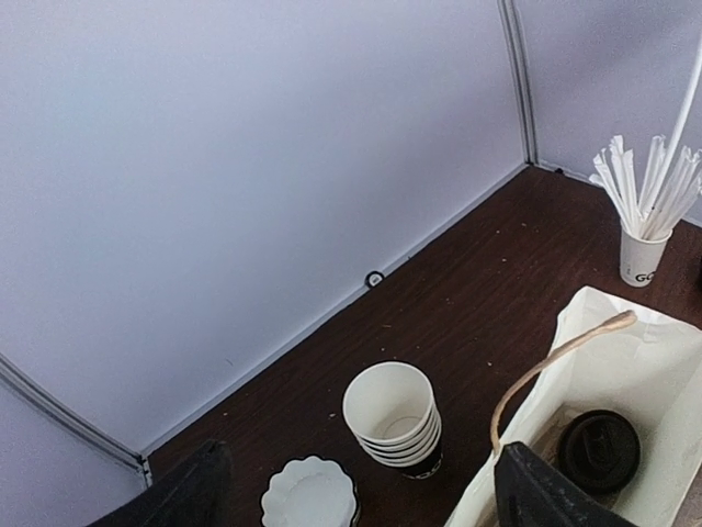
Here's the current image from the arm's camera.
From the camera, how far is the point at (505, 105) (mm)? -> 779
Estimate the real-world distance between the point at (414, 80) and the point at (603, 93). [mm] -> 424
Depth to the point at (488, 249), please. [mm] -> 691
Would you say the point at (414, 80) lies more than 1100 mm from where the camera is? Write 1 for yes and 0 for no. -> 0
I want to know how far the point at (522, 78) is from the camera. [mm] -> 750
